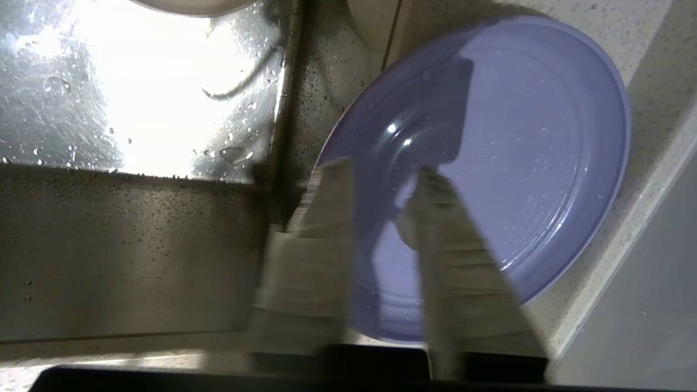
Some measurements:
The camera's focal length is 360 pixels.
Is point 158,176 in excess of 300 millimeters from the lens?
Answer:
Yes
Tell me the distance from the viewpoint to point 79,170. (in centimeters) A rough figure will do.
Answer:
36 centimeters.
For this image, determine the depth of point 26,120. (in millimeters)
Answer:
331 millimeters or so.
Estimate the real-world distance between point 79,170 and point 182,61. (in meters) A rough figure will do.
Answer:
The distance is about 0.15 meters.
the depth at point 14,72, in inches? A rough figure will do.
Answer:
Maybe 12 inches.
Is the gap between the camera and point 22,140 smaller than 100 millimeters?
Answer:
No
